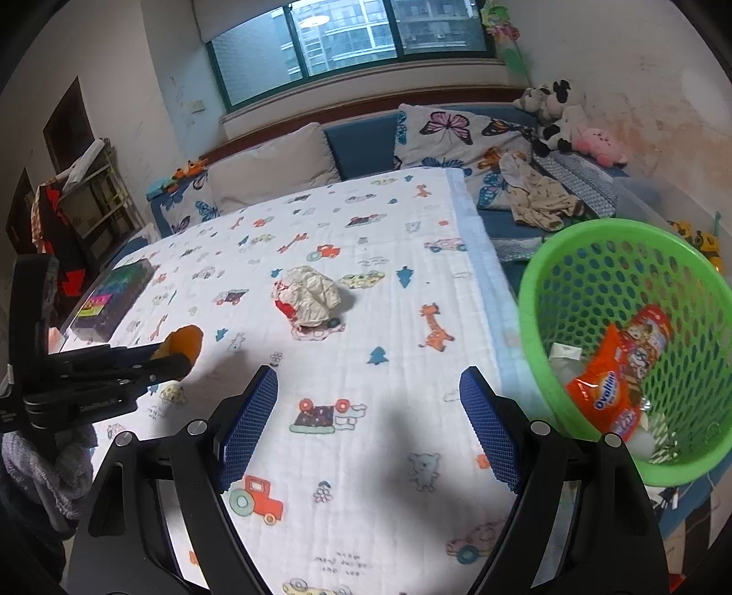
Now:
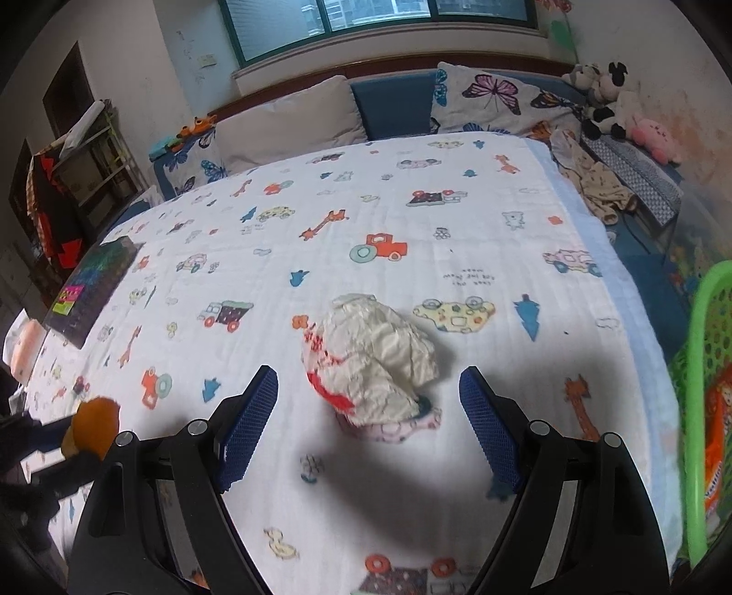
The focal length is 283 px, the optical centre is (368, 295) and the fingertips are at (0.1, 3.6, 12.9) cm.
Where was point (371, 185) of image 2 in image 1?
[326, 216]
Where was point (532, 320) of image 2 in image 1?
[406, 278]
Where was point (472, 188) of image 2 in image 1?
[391, 211]
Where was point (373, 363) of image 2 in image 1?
[302, 287]
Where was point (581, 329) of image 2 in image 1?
[440, 280]
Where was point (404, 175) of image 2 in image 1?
[348, 207]
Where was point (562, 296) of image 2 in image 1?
[430, 264]
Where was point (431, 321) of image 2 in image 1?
[346, 285]
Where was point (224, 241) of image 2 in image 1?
[227, 258]
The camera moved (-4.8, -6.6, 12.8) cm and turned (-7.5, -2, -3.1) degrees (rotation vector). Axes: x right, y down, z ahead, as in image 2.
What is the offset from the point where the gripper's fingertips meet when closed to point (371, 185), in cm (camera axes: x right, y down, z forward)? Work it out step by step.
Same point in image 1: (326, 216)
Lens distortion: too large to triangulate
Depth by eye ≈ 29.5 cm
Right of the camera ≈ 0.4 cm
Down from the camera ≈ -12.2 cm
From the fingertips = (right, down, depth) − fingertips = (0.4, -12.2, 29.5) − (0.1, 3.6, 12.9) = (0.3, -15.8, 16.6) cm
Between the fingers? no
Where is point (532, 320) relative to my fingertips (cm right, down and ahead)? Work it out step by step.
Same point in image 1: (406, 278)
Lens distortion: too large to triangulate
Depth by eye ≈ 14.9 cm
Right of the camera ≈ 9.9 cm
Down from the camera ≈ 1.5 cm
From the fingertips = (right, down, depth) − fingertips = (9.9, 1.5, 14.9) − (0.1, 3.6, 12.9) = (9.8, -2.1, 2.0) cm
Between the fingers? no
